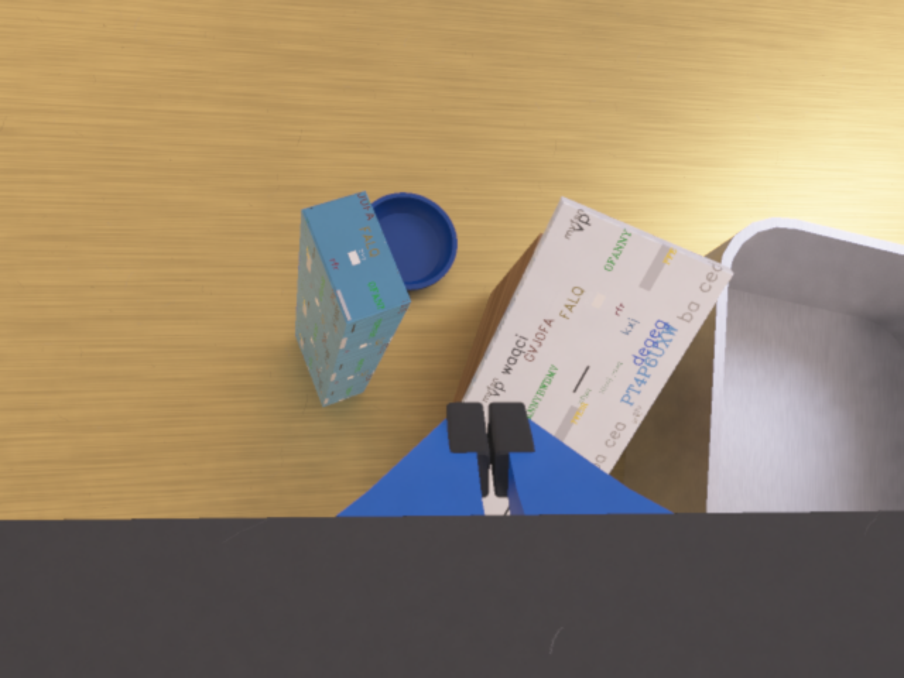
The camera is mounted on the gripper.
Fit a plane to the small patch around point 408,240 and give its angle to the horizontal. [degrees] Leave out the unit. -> 0
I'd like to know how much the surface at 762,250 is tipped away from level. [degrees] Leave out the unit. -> 90
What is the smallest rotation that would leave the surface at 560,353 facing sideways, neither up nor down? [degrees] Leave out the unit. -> 46
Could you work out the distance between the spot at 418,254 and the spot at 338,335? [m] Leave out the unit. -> 0.17
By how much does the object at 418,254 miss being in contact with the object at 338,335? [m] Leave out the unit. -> 0.03
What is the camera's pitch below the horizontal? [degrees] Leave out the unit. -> 71
